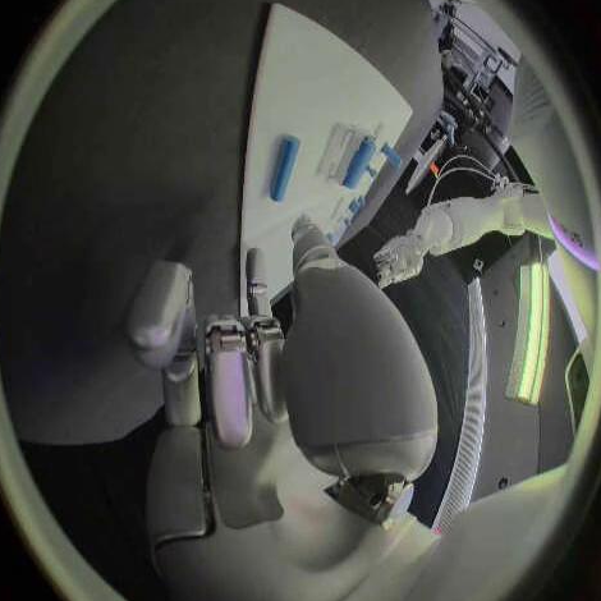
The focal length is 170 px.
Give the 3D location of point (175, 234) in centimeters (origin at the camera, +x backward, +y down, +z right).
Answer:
(-11.0, -4.2, -9.9)

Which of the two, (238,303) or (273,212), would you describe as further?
(238,303)

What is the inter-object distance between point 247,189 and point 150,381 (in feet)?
0.872

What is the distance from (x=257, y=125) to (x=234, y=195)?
52 millimetres

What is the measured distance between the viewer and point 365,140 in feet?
0.566

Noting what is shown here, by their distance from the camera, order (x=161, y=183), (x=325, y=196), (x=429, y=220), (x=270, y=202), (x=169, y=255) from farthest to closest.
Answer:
(x=429, y=220) → (x=325, y=196) → (x=270, y=202) → (x=169, y=255) → (x=161, y=183)

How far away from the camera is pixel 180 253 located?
0.414 ft

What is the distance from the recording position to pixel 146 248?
95 mm

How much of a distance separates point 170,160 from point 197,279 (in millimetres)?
110

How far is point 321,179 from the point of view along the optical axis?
21.3cm

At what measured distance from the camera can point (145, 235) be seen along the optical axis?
0.088 metres

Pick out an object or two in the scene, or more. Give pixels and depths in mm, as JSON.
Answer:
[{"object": "task board", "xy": [311, 108], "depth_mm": 115}]

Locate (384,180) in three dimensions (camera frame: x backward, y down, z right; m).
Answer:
(-0.477, -0.315, 0.280)

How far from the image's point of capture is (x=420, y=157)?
108.8 centimetres

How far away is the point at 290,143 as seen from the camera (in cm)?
11.5

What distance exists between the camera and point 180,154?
0.074 metres

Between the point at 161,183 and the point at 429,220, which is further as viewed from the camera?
the point at 429,220

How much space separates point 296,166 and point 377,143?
0.622 ft
